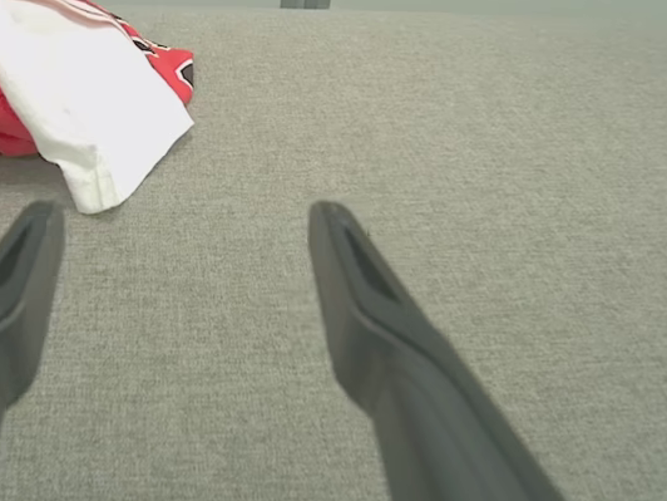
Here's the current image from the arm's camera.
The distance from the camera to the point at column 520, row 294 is 0.256m.
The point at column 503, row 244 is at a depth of 0.274m.
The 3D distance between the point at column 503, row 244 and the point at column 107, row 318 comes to 0.161m.
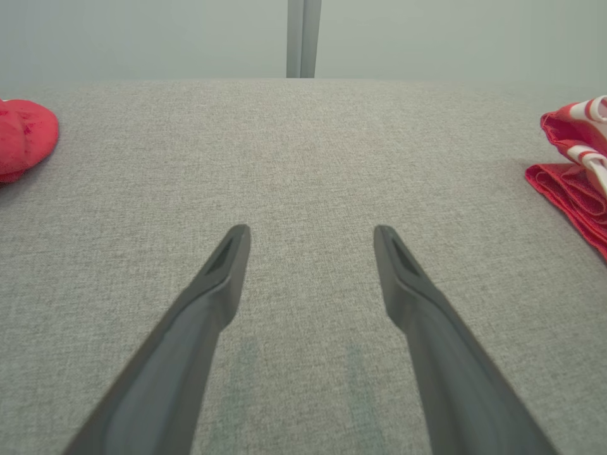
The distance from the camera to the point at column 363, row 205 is 0.205m.
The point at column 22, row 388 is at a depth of 0.122m.
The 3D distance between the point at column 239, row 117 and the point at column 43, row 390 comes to 0.234m.
